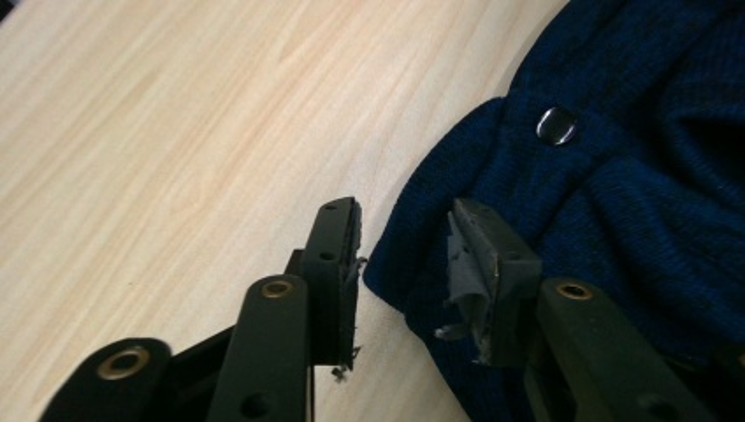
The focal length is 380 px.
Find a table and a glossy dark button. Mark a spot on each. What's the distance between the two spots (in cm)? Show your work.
Table: at (178, 132), depth ≈ 18.3 cm
Glossy dark button: at (556, 123), depth ≈ 13.6 cm
Difference across the image ≈ 15.9 cm
Depth difference = 18.3 − 13.6 = 4.7 cm
Total distance = √(difference across the image² + depth difference²) = √(15.9² + 4.7²) = 16.6 cm
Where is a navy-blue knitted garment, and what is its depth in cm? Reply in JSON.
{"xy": [617, 201], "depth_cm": 12.4}
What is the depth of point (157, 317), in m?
0.160
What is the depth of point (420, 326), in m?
0.126
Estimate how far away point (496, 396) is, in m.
0.104
